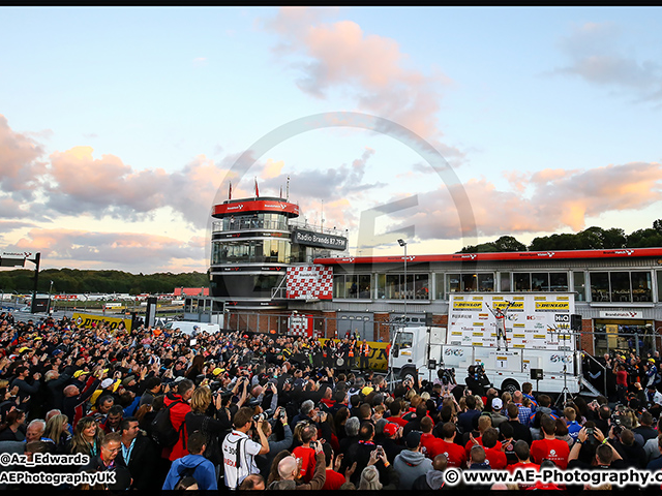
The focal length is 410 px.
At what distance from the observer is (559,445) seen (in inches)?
187

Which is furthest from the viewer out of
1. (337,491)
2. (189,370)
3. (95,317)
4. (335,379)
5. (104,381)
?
(95,317)

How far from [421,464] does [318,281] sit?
27.7m

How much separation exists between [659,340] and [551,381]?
13.5 m

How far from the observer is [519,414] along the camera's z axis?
6.75m

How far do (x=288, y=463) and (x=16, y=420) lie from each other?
140 inches

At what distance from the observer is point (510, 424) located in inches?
224

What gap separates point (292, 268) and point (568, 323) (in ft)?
72.9

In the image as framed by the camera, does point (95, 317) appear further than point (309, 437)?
Yes

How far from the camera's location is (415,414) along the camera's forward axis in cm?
615

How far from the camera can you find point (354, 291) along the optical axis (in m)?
31.1

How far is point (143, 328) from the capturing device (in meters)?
22.3

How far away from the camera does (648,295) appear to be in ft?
75.0

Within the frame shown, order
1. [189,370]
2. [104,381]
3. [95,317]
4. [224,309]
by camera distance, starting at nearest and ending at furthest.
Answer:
[104,381] → [189,370] → [95,317] → [224,309]

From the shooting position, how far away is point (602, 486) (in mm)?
3805

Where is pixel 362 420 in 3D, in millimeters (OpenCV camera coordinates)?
(412, 2246, 5358)

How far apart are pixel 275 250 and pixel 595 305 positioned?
24657mm

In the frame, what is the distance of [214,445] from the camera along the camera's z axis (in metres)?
4.89

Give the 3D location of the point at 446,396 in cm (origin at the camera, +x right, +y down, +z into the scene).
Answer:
(219, 282, 777)

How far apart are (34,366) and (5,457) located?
5.81 meters

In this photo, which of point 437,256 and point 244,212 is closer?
point 437,256

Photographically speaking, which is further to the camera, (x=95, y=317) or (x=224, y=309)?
(x=224, y=309)

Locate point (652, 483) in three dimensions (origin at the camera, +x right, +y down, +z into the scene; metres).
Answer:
(3.32, 2.43, 4.17)
